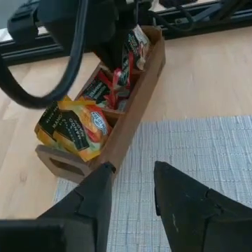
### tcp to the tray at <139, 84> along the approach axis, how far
19 centimeters

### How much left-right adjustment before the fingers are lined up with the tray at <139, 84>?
right 3 centimeters

